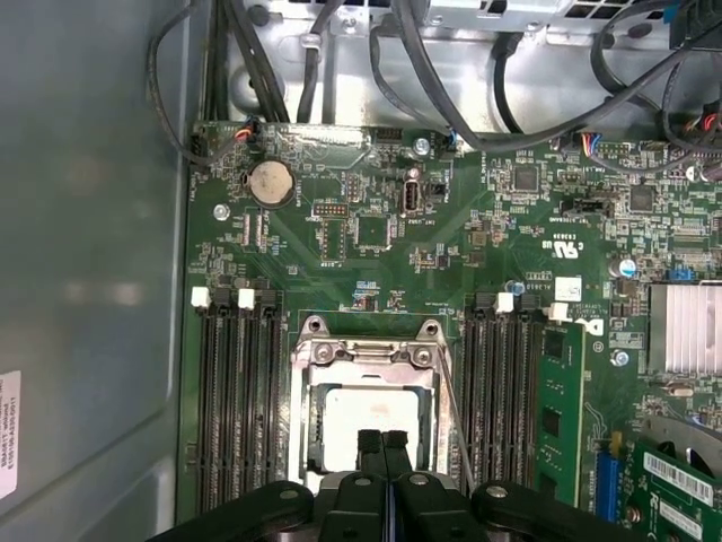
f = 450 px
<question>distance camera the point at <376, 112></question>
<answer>Roughly 229 millimeters</answer>
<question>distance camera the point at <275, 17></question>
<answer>Roughly 230 millimeters</answer>
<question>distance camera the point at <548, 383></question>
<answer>Roughly 200 millimeters</answer>
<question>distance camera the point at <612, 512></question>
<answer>Roughly 207 millimeters</answer>
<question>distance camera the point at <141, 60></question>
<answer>Roughly 167 millimeters</answer>
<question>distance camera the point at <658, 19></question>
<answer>Roughly 223 millimeters</answer>
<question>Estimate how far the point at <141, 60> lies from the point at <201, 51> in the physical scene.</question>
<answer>Roughly 63 millimeters</answer>
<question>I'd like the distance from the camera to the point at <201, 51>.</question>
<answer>Roughly 222 millimeters</answer>
